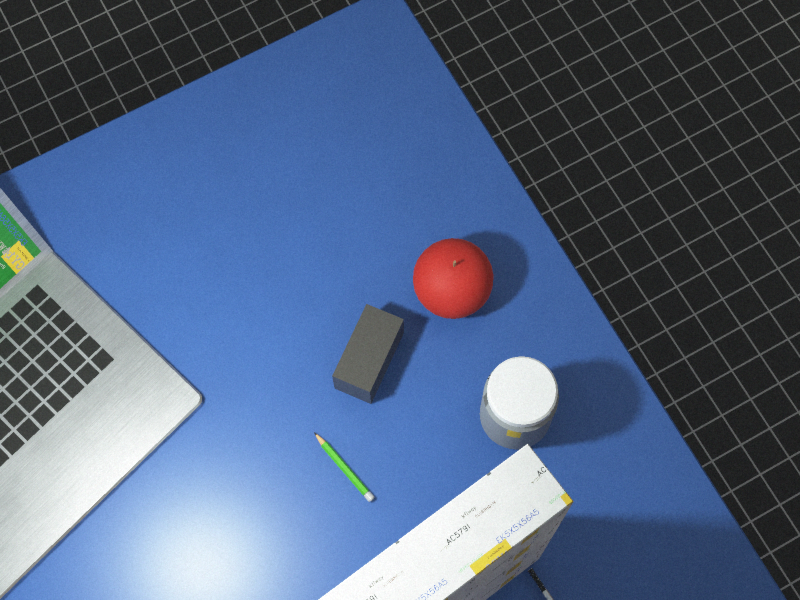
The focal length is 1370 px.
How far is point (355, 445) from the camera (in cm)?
130.2
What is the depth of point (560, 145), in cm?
217.2
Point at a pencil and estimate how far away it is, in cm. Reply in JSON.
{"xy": [345, 469], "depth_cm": 128.7}
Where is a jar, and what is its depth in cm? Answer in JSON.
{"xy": [519, 402], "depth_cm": 121.7}
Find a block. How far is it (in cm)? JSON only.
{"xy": [368, 353], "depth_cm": 128.6}
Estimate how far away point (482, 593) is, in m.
1.162
